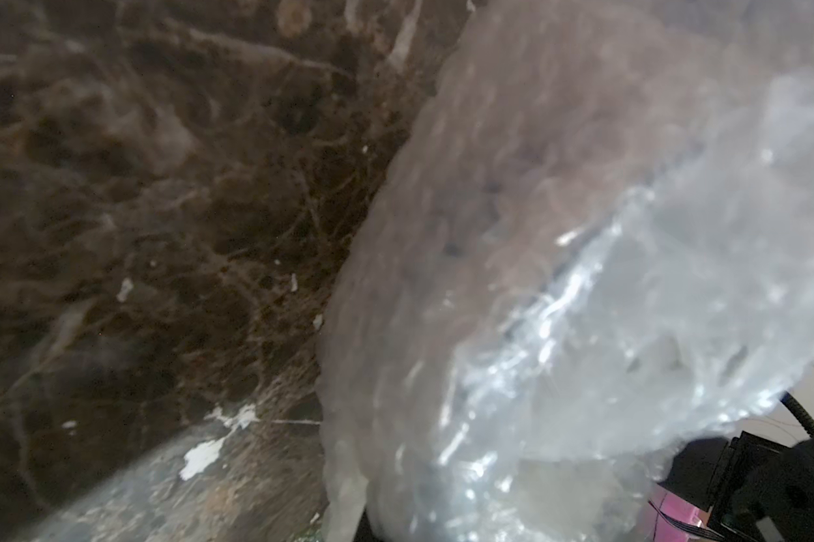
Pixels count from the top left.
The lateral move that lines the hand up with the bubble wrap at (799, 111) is 1.6 in to the right.
